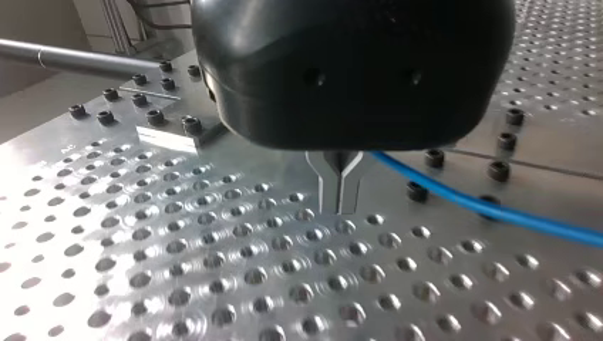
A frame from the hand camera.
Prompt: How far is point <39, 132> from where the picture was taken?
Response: The camera is 11.2 inches from point <39, 132>.

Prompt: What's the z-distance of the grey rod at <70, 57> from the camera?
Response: Its depth is about 20.5 inches.

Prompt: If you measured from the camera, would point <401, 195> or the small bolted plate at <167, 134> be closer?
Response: Looks like point <401, 195>.

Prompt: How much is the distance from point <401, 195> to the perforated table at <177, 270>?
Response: The distance is about 4.1 inches.

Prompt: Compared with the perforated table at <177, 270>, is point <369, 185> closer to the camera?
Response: No

